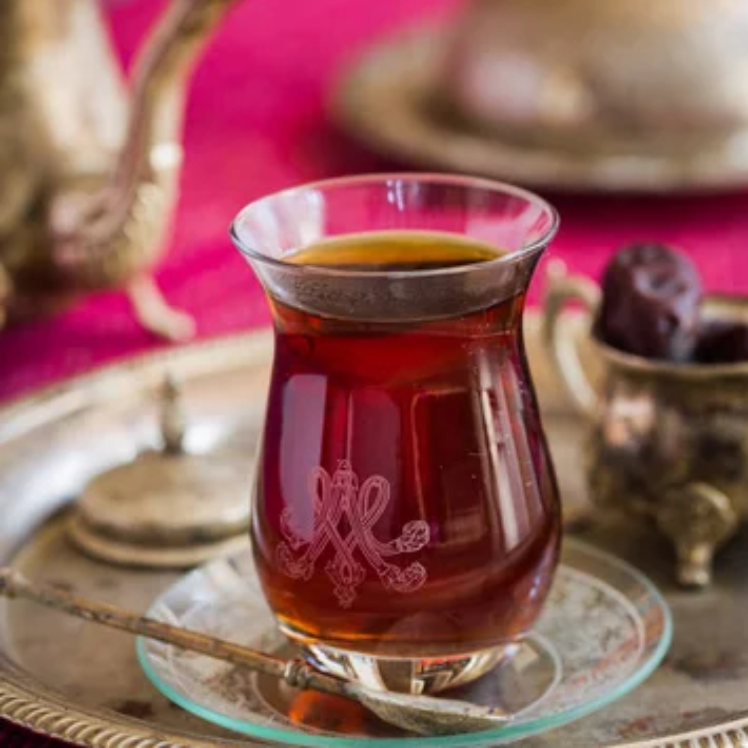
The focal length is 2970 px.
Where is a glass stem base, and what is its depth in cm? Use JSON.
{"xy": [405, 666], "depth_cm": 55.3}
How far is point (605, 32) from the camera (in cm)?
93.3
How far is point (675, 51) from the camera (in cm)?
93.0
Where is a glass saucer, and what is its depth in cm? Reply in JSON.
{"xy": [529, 683], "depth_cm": 56.9}
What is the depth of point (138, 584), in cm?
63.5
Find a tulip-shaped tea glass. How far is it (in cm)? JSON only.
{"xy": [401, 424], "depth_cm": 54.8}
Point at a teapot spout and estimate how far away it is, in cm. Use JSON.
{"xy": [152, 148], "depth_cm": 78.1}
